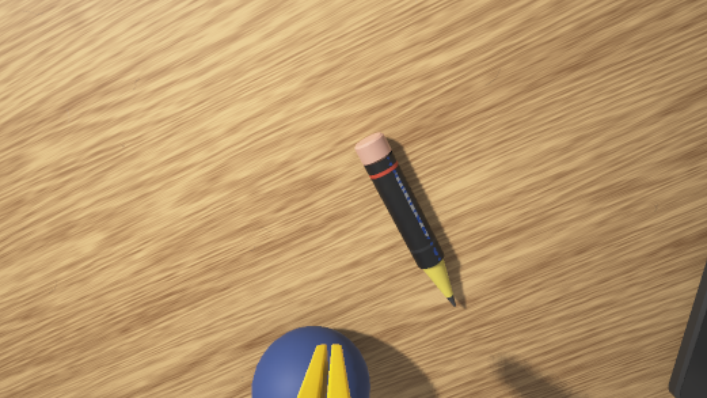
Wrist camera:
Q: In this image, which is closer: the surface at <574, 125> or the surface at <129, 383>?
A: The surface at <574, 125>
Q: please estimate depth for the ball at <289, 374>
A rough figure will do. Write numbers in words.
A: Seventeen centimetres
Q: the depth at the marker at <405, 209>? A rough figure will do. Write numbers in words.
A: Eighteen centimetres
